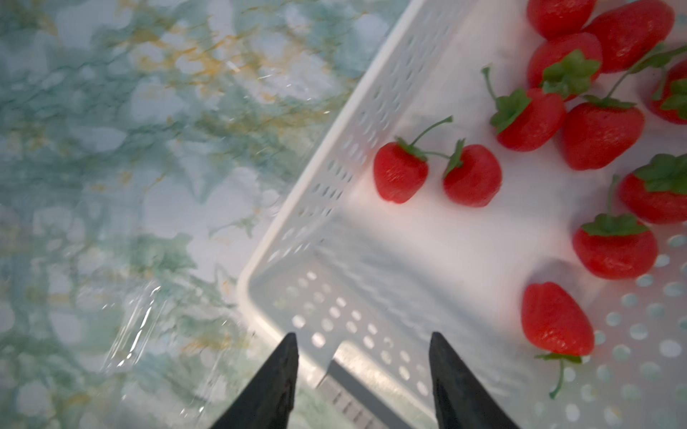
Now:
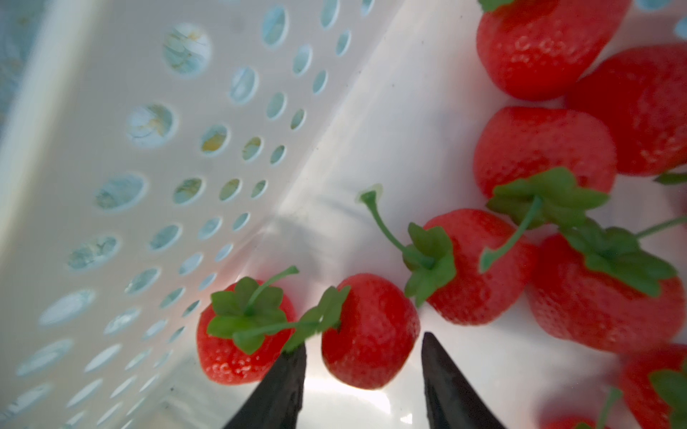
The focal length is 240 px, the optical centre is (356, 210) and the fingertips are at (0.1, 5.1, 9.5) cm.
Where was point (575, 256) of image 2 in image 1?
[587, 104]
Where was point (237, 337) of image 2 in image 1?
[412, 149]
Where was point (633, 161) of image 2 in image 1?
[611, 58]
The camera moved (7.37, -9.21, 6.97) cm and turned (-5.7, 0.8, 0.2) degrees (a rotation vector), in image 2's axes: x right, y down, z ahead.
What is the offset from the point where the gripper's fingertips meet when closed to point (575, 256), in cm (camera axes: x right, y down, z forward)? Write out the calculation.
Same point in image 1: (587, 104)
Lens distortion: small, but non-square pixels can throw off triangulation
Estimated depth ≈ 7.7 cm
Right of the camera = (x − centre x) × depth ÷ focal length = (575 − 356) × 7.7 ÷ 240 = 7.0 cm
Down from the camera = (y − centre y) × depth ÷ focal length = (256 − 210) × 7.7 ÷ 240 = 1.5 cm
From the fingertips = (right, down, depth) − fingertips = (7.0, 1.5, 7.7) − (0.1, 5.1, 9.5) = (6.9, -3.6, -1.8) cm
Would closing now pinch that exact spot? no
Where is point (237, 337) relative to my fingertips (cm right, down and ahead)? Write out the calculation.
Same point in image 1: (412, 149)
Lens distortion: small
Without the rotation = (412, 149) rotated by (5.7, -0.8, -0.2) degrees = (410, 123)
Shift in y = 123 − 337 = -214 px
Pixels from centre = 123 − 210 = -87 px
Depth = (focal length × move down − pixels from centre × move ahead) ÷ shift = (240 × (-9.21) − (-87) × 6.97) ÷ (-214) = (-2210.4 − (-606.39)) ÷ (-214) = -1604.01 ÷ (-214) = 7.5 cm
Right of the camera ≈ -3.7 cm
Down from the camera ≈ 3.7 cm
From the fingertips = (right, down, depth) − fingertips = (-3.7, 3.7, 7.5) − (0.1, 5.1, 9.5) = (-3.8, -1.4, -2.0) cm
Would closing now pinch that exact spot? no
